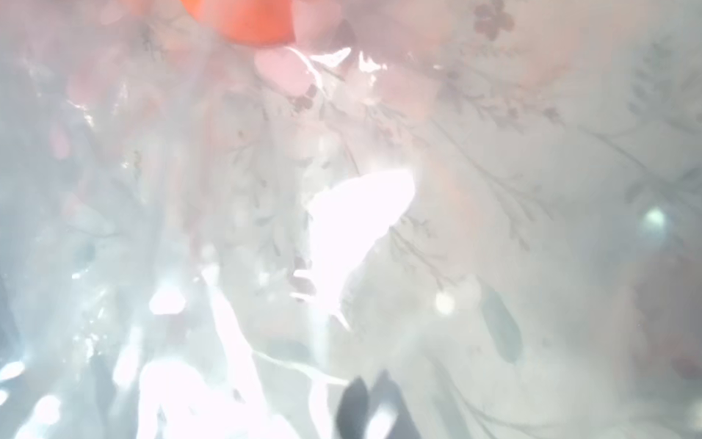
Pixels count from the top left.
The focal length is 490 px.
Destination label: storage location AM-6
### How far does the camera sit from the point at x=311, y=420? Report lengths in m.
0.213

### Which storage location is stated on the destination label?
AM-6

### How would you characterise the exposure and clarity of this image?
Overexposed, hazy and blurred

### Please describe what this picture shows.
The picture shows a pale surface with a faded pattern of leaves and branches, largely obscured by haze and bright white reflections, with part of an orange object at the top edge.

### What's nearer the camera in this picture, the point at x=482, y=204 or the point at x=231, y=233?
point at x=482, y=204

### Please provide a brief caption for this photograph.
Bright glare over a faded botanical pattern

